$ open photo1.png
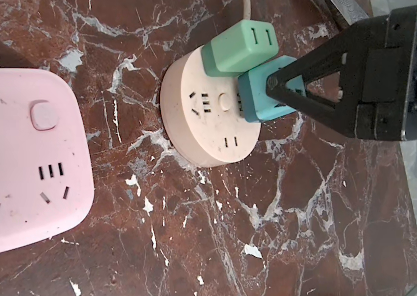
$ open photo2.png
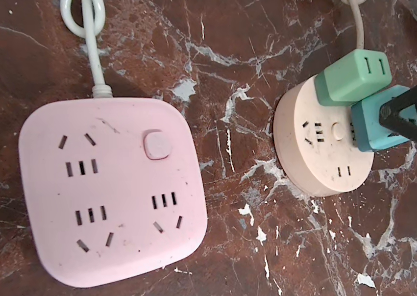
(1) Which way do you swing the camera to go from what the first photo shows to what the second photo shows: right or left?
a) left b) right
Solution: a
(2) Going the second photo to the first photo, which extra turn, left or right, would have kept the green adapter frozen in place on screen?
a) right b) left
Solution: b
